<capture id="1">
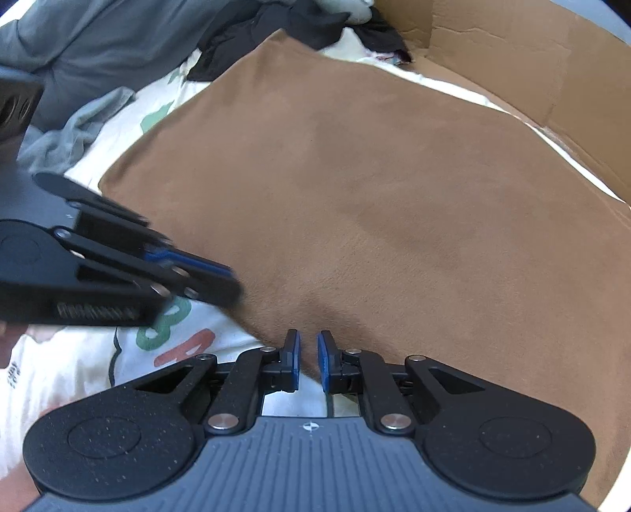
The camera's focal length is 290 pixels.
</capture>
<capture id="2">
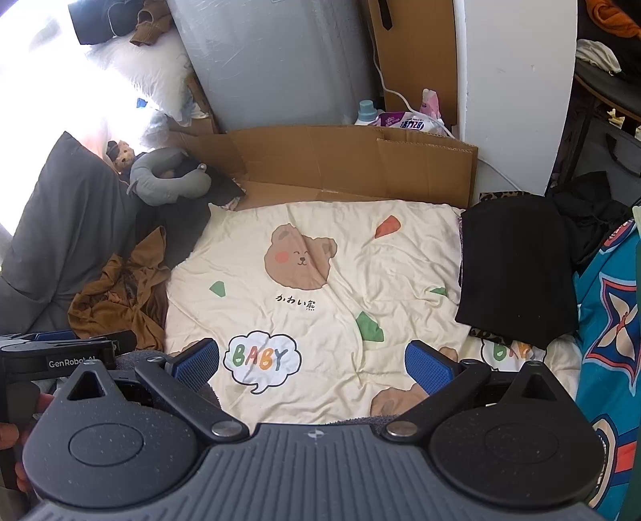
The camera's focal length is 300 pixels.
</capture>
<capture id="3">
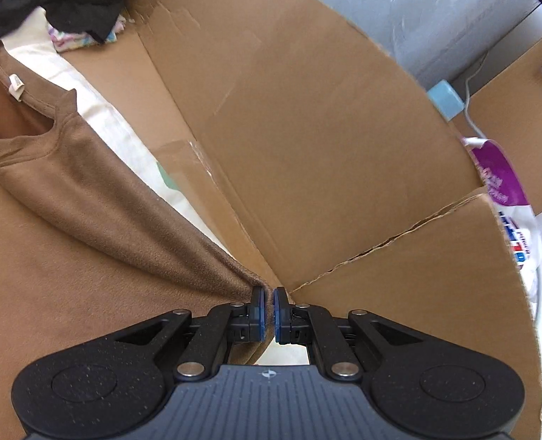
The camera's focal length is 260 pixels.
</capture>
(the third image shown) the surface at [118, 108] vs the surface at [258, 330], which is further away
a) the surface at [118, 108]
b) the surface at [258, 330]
a)
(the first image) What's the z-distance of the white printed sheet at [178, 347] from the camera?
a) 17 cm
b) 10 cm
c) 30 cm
a)
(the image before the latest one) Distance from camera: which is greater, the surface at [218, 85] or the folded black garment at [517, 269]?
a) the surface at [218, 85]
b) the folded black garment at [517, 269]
a)
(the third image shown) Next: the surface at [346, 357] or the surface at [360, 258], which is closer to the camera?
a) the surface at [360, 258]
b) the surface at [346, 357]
b)
